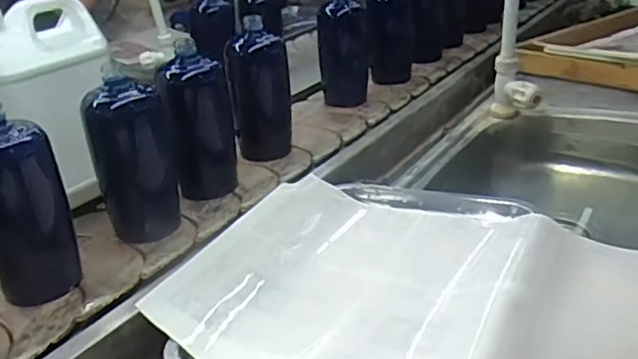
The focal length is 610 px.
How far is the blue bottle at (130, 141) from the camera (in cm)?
67.0
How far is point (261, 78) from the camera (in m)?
0.823
